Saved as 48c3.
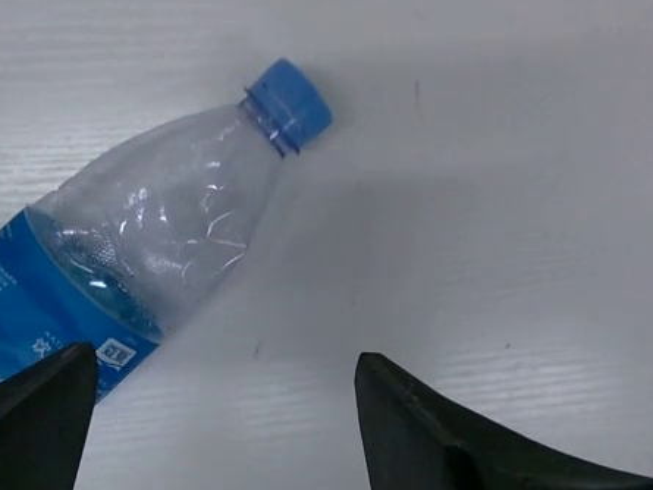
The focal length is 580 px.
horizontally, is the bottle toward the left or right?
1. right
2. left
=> 2.
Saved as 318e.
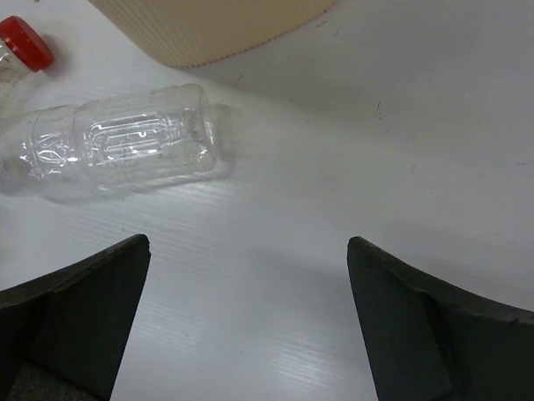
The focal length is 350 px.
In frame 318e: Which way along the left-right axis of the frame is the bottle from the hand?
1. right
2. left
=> 2.
